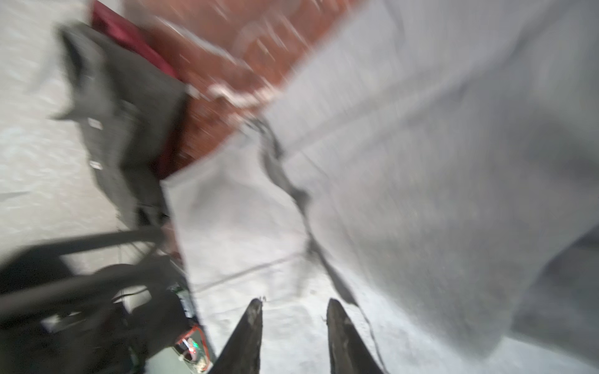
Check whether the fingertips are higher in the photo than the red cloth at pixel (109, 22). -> no
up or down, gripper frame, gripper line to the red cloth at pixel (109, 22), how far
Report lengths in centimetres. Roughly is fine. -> 14 centimeters up
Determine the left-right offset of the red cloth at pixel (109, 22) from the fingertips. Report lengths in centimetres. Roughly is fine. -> 23 centimeters to the left
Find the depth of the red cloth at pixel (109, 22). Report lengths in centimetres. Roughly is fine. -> about 27 centimeters
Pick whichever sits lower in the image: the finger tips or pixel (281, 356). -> pixel (281, 356)
